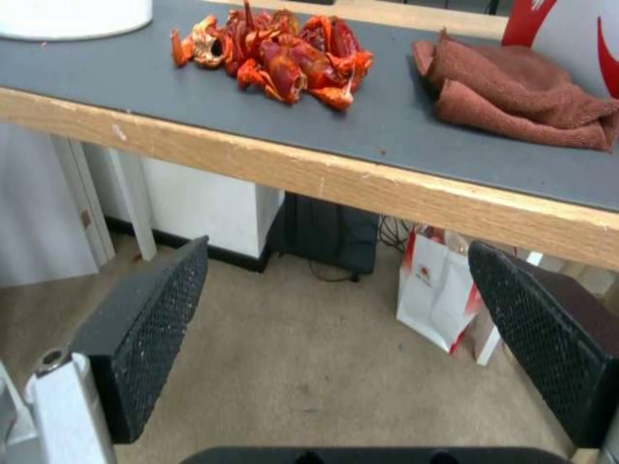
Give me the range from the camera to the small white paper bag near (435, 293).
998 mm
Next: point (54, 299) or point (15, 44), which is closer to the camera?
point (15, 44)
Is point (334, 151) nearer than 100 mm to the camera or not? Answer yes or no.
no
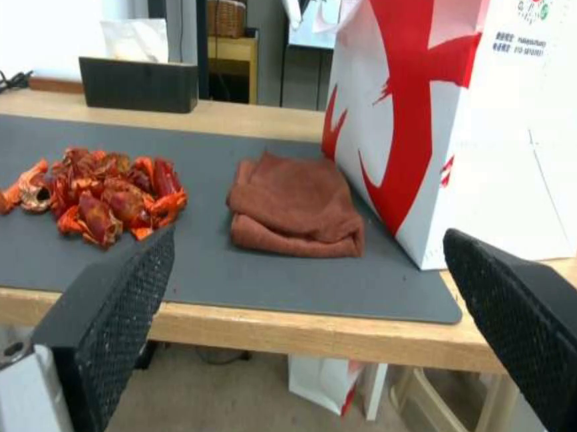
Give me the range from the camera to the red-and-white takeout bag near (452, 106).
271 mm
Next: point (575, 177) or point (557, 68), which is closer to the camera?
point (557, 68)
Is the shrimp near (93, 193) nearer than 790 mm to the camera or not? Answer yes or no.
yes
